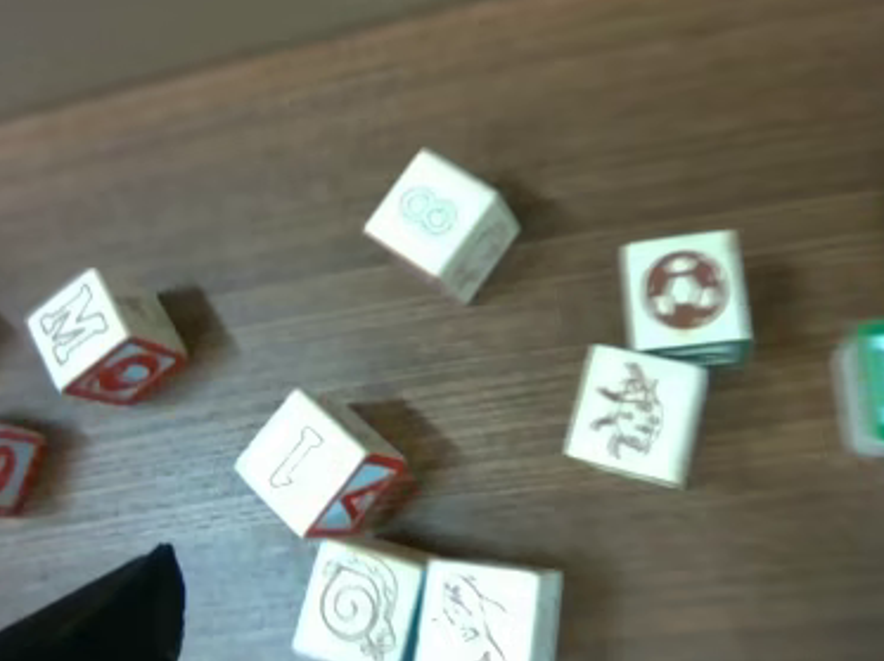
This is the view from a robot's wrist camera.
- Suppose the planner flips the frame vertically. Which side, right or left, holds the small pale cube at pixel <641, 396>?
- Right.
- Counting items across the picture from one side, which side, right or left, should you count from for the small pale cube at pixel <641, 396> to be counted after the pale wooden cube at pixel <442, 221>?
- Left.
